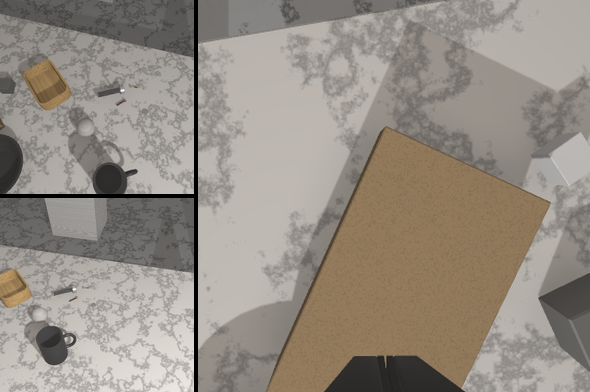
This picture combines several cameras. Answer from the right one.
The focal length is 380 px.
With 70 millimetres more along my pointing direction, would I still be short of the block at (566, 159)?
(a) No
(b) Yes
b
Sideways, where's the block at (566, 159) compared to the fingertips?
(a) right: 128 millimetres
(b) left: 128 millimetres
a
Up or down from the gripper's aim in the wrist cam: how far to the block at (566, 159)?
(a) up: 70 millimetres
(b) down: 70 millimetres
a
